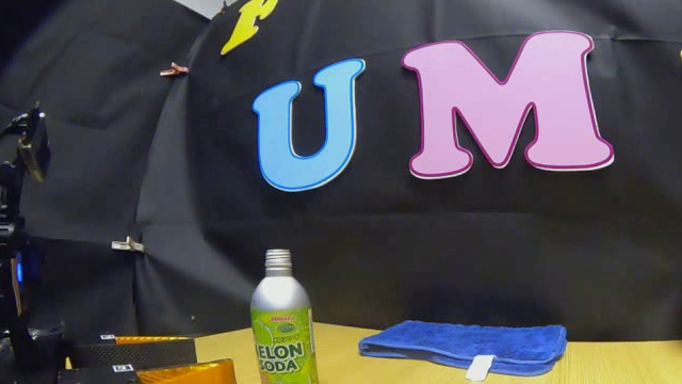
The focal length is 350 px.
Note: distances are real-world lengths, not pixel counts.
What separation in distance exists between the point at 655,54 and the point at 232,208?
1.125 m

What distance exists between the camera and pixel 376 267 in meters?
0.728

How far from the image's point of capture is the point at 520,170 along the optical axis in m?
0.546

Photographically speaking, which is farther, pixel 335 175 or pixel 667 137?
pixel 335 175

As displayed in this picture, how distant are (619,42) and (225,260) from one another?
1194mm

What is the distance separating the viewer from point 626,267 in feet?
1.370

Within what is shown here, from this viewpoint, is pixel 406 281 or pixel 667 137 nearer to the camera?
pixel 667 137

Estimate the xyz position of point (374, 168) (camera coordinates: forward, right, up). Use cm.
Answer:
(73.2, 7.0, 5.8)

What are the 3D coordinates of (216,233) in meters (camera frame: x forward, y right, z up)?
(1.080, -0.418, -0.129)

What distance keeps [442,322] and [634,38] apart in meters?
0.775

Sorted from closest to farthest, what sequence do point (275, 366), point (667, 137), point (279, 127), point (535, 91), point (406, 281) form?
1. point (275, 366)
2. point (667, 137)
3. point (535, 91)
4. point (406, 281)
5. point (279, 127)

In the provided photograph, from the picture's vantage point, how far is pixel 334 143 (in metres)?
0.785

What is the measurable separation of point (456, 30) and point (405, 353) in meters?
0.736

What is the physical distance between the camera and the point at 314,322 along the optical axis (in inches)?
33.19

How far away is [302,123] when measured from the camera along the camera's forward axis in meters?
0.848

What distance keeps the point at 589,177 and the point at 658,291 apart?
270 millimetres

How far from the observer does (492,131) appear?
575 mm

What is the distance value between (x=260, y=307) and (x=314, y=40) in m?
0.813

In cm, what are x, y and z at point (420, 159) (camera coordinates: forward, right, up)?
(66.6, 15.4, 7.5)

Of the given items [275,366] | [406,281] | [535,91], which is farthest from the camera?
[406,281]

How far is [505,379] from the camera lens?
14.19 inches

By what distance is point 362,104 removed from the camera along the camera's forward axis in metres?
0.757

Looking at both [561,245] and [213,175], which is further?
[213,175]
